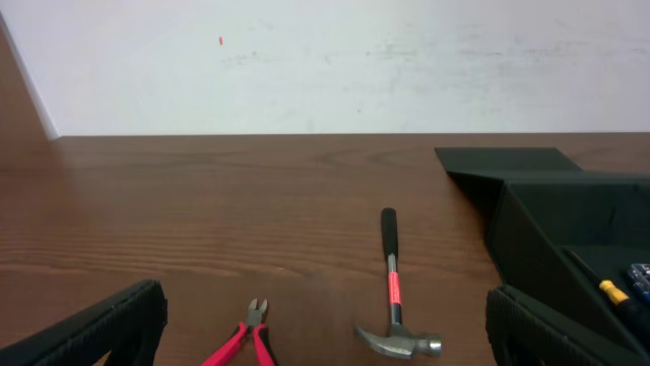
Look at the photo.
How far should the end effector advance along its axis to be level with the screwdriver at (631,311)?
[A] 8.4 centimeters [B] 11.9 centimeters
[B]
How far ahead along the tool axis is the pliers at (254,326) from the TCP?
[A] 11.7 centimeters [B] 25.4 centimeters [C] 2.5 centimeters [D] 5.4 centimeters
[A]
Is the pliers at (254,326) leftwards compared to the claw?
[A] Yes [B] No
[A]
Determine whether the screwdriver at (631,311) is positioned to the right of the gripper in the frame.
[A] No [B] Yes
[B]
